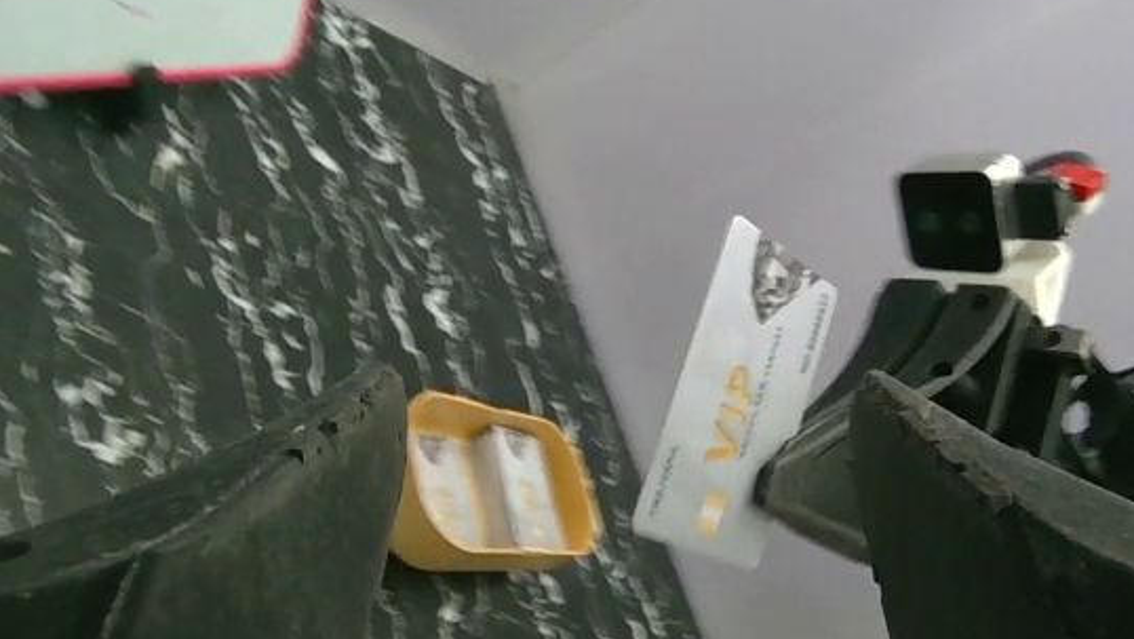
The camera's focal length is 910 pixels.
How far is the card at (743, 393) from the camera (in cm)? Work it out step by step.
Actual size ≈ 8.0 cm
Edges: (692, 548), (790, 256)
Size in the image = √((790 - 692)² + (548 - 256)²) = 308 px
Depth = focal length · actual size / size in the image = 910 · 8.0 / 308 = 23.6 cm
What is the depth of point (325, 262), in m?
0.599
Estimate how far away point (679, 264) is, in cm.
91.0
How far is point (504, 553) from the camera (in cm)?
55.4
